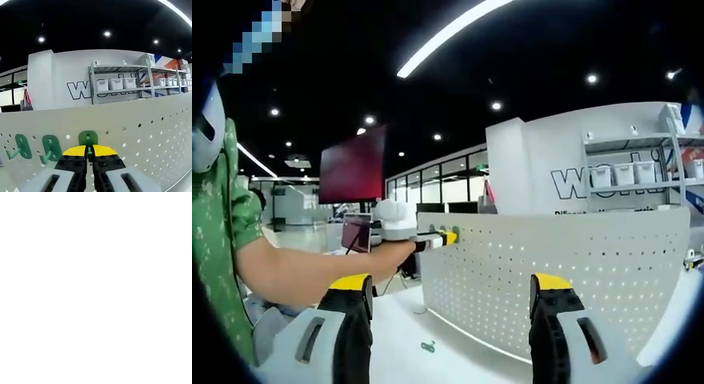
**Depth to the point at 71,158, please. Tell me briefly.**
About 7.3 cm.

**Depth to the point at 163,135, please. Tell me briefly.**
14.0 cm or so.

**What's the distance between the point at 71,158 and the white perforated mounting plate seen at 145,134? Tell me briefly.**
About 11.8 cm.

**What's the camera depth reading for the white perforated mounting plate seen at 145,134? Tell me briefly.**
Estimated at 13.3 cm.

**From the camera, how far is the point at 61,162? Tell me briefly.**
Maybe 6.6 cm.

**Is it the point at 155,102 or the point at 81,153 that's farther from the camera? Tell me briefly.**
That would be the point at 155,102.

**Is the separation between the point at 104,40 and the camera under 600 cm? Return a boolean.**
true

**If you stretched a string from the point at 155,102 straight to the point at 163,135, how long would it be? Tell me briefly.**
approx 6.9 cm

